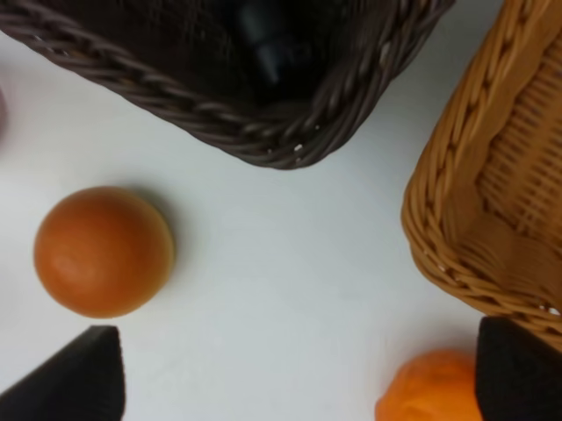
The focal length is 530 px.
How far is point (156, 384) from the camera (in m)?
0.30
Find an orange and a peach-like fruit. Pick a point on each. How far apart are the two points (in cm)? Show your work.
Orange: pixel (429, 385), depth ≈ 23.2 cm
Peach-like fruit: pixel (103, 249), depth ≈ 25.0 cm
Difference in the image plane ≈ 15.7 cm
Depth difference = 25.0 - 23.2 = 1.8 cm
Distance = √(difference in the image plane² + depth difference²) = √(15.7² + 1.8²) = 15.8 cm
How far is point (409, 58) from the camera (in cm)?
17.5
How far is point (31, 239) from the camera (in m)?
0.30
